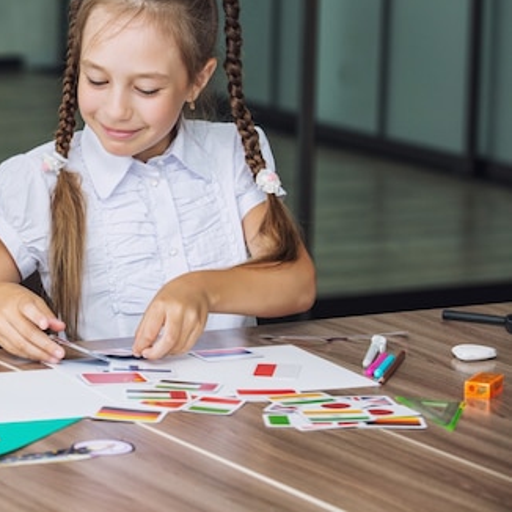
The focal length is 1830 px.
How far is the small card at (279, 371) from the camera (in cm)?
216.6
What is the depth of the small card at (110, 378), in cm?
211.7
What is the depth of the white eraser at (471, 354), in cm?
224.4
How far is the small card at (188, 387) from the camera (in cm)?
209.0
